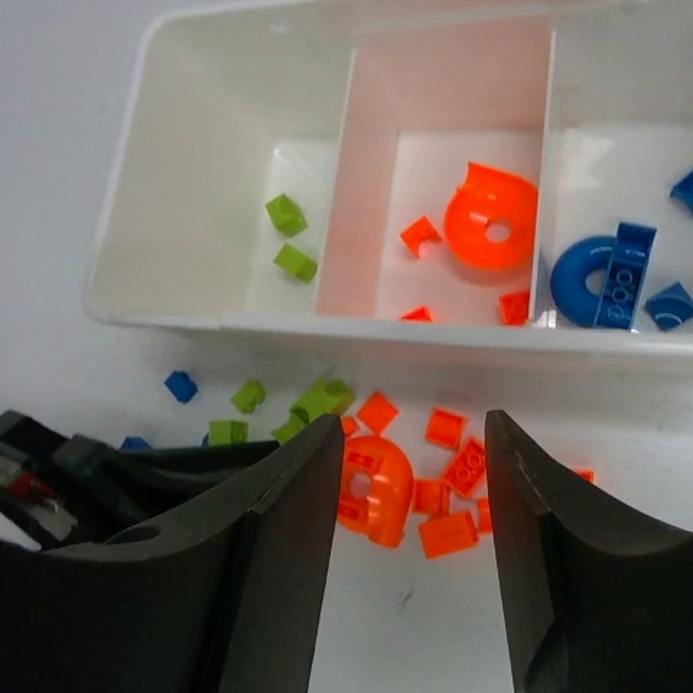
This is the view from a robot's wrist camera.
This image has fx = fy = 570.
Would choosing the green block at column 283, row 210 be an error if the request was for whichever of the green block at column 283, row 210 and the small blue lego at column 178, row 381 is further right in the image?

No.

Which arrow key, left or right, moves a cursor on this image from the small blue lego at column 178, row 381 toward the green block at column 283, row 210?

Right.

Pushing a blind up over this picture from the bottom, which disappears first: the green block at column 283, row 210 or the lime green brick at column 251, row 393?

The lime green brick.

